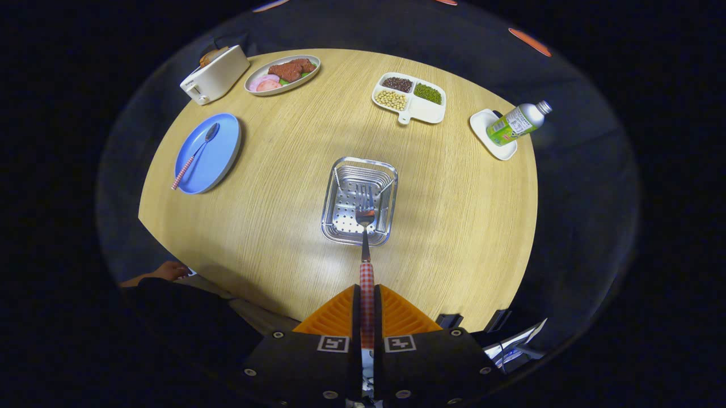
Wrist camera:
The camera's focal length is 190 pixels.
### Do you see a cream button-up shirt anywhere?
No.

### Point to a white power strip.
Can't see any white power strip.

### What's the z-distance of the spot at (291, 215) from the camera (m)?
0.288

